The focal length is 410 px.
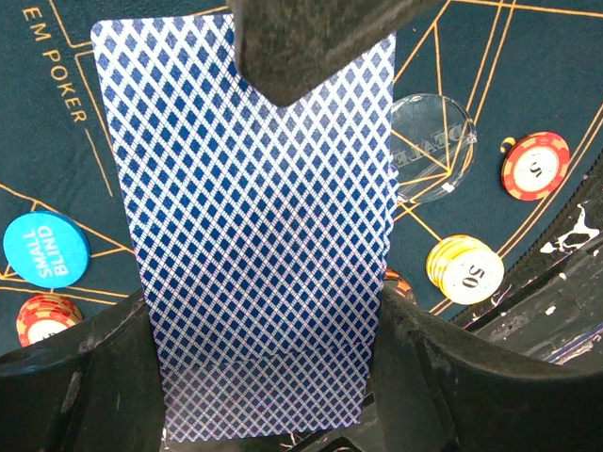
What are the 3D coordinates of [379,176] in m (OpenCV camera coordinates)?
(0.019, -0.012, 0.100)

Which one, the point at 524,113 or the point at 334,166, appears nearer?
the point at 334,166

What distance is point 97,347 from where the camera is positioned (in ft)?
0.258

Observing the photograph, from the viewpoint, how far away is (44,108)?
0.691ft

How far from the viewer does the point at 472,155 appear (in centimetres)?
24.8

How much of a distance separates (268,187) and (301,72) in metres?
0.032

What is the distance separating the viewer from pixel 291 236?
0.333ft

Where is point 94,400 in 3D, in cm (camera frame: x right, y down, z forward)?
(-3.9, 3.3, 7.3)

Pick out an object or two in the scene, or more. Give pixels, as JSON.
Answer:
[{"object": "clear round disc", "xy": [430, 146]}]

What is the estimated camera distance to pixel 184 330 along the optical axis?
107 mm

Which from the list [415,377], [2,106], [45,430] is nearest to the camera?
[45,430]

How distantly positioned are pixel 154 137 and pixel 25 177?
0.187m

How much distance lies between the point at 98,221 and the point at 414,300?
20.6 cm

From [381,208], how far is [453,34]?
0.170 meters

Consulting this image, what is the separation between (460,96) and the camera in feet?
0.783

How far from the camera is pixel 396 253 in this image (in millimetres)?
271

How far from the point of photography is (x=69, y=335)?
0.086 m

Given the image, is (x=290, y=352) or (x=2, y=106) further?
(x=2, y=106)
